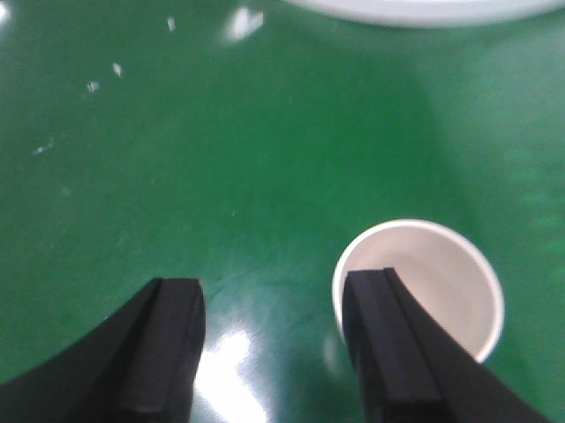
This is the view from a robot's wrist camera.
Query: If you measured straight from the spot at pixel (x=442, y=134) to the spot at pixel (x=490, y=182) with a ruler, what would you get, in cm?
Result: The distance is about 6 cm.
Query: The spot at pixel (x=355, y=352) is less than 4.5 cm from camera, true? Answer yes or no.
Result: No
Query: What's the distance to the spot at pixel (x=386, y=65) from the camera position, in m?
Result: About 0.42 m from the camera.
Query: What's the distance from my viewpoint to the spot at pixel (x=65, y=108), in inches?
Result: I'd say 17 in.
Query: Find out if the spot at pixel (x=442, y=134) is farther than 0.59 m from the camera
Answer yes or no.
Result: No
